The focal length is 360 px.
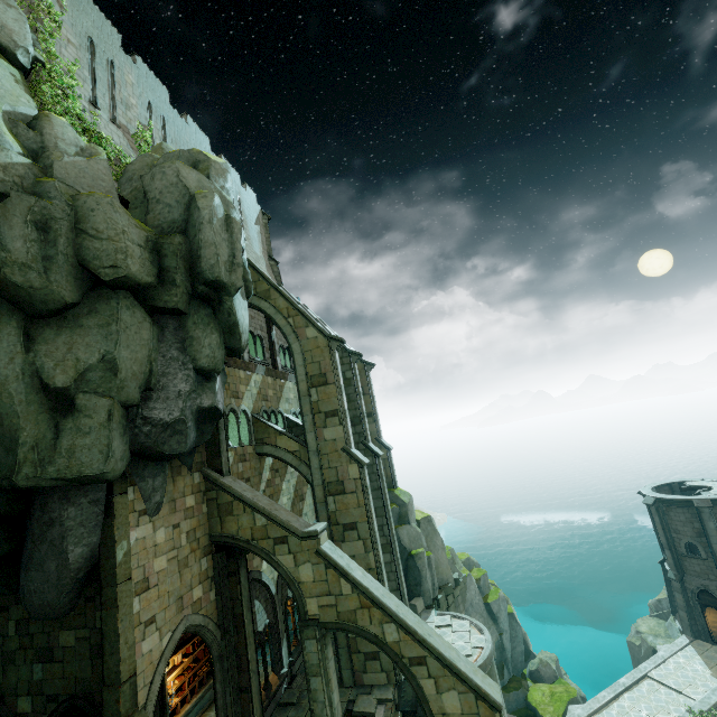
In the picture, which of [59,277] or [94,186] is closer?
[59,277]

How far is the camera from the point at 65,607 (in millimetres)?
10039

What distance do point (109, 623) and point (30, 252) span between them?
10.2 meters

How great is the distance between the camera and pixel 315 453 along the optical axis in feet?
58.3

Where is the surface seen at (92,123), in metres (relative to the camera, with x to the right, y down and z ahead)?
(-10.08, -8.89, 13.59)

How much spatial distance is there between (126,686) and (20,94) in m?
18.0

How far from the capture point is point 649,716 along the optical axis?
20797 mm

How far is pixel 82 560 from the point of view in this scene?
396 inches

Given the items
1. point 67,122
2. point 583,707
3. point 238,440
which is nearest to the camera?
point 67,122

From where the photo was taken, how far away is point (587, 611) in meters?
48.3

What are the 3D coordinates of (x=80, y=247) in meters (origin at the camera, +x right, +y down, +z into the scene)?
(-7.82, -3.13, 10.07)

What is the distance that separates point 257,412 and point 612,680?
42.6 meters

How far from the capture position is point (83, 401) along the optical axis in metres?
9.80

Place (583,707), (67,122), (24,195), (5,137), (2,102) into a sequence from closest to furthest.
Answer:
(24,195) → (5,137) → (2,102) → (67,122) → (583,707)

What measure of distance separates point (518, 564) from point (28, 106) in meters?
97.5

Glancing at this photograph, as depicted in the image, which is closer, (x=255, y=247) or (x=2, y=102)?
(x=2, y=102)

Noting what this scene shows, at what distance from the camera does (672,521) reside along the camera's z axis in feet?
89.2

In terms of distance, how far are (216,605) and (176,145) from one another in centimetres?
2308

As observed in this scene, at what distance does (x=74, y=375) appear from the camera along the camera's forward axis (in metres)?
9.68

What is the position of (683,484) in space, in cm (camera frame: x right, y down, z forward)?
(2770, 1073, 3052)

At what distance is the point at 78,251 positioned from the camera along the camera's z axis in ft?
33.0

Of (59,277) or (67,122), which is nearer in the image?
(59,277)

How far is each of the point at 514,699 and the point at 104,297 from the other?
33.1m
